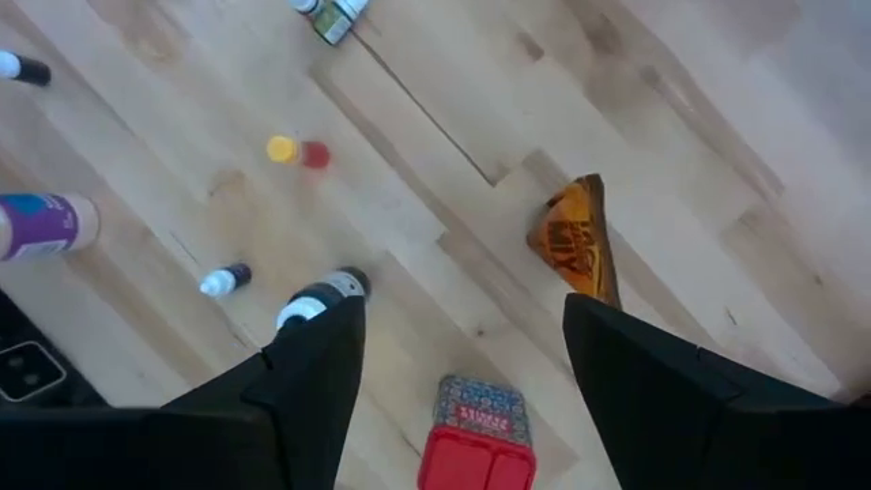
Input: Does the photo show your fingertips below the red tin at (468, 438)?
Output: No
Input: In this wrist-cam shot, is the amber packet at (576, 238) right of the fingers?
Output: Yes
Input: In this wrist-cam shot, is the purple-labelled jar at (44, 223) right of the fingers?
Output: No
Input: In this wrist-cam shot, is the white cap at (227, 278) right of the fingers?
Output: No
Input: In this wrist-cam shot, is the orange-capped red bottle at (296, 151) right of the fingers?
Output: No
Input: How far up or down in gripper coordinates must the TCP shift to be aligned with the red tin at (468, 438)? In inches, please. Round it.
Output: Down by 6 inches
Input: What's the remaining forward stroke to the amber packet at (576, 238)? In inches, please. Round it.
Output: About 6 inches
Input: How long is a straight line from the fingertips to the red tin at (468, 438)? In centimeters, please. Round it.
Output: About 18 centimeters
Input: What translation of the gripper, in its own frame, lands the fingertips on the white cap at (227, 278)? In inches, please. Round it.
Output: Left by 6 inches, down by 3 inches and forward by 7 inches
